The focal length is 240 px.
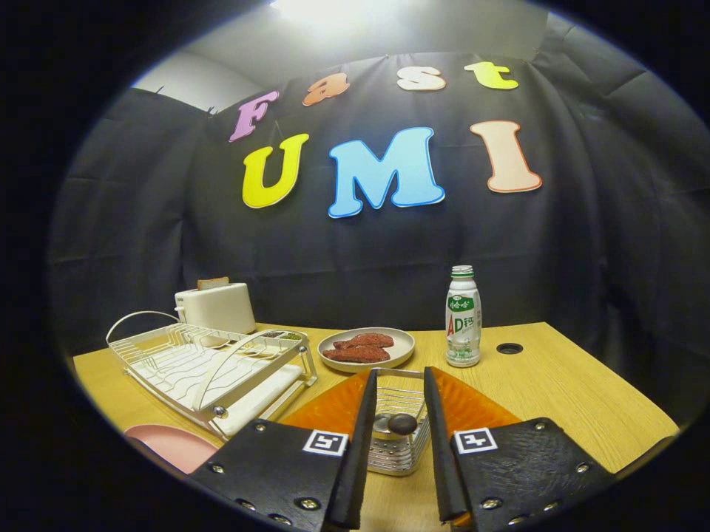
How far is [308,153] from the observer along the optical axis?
747 mm

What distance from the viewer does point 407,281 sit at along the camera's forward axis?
2.058ft

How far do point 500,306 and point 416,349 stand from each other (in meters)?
0.269

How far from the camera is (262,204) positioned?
0.802 m

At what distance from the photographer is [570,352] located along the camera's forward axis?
287mm

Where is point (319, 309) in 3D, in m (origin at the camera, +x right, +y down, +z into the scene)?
(-0.112, 0.150, 0.721)

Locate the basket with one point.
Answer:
(397, 414)

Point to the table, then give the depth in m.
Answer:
(574, 391), 0.176 m

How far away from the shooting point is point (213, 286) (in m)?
0.597

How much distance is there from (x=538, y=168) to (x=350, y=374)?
75.9cm

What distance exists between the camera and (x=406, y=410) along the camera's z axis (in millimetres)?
252

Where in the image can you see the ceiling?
(338, 11)

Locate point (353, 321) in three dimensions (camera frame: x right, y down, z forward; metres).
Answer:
(-0.007, 0.181, 0.682)

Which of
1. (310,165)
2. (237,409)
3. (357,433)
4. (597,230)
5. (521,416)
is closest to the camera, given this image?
(357,433)

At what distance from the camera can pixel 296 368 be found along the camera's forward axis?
37.3 cm

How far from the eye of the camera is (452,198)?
22.82 inches

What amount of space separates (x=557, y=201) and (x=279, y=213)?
85.8 centimetres

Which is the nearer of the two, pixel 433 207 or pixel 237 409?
pixel 237 409

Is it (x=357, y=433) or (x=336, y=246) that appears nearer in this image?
(x=357, y=433)

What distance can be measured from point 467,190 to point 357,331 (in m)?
0.503
